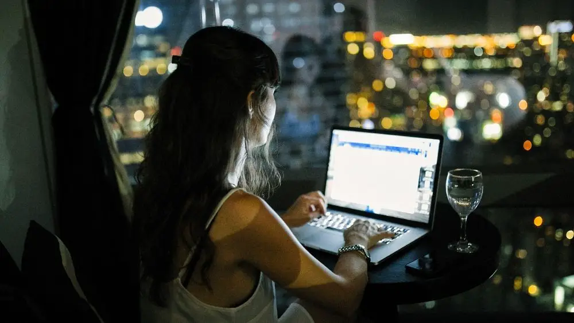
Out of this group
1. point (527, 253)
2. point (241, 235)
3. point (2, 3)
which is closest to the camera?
point (241, 235)

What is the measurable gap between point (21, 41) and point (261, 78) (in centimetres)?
134

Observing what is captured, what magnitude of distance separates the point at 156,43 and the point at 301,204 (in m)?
1.23

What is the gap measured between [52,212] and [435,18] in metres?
1.88

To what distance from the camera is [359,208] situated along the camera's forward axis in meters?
1.69

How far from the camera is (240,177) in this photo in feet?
4.90

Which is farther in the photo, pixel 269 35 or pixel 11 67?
pixel 269 35

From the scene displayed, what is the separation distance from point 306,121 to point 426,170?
1044 mm

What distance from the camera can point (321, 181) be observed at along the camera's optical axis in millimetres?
2363

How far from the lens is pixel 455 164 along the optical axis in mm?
2445

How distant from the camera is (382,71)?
249 cm

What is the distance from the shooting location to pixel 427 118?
8.36ft

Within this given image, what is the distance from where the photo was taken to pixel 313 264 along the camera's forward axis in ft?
3.82

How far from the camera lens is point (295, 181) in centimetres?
237

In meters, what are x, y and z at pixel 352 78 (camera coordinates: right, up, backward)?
(0.30, 0.38, -2.47)

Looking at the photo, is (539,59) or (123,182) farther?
(539,59)

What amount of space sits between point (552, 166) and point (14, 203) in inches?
89.6

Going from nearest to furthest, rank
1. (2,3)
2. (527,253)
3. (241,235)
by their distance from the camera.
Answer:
1. (241,235)
2. (2,3)
3. (527,253)

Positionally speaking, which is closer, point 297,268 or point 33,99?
point 297,268

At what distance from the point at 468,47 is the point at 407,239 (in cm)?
134

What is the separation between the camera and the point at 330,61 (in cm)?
247

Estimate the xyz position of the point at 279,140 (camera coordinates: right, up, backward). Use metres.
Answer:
(-0.03, 0.10, -2.52)

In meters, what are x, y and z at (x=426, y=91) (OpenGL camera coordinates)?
(0.66, 0.33, -2.54)
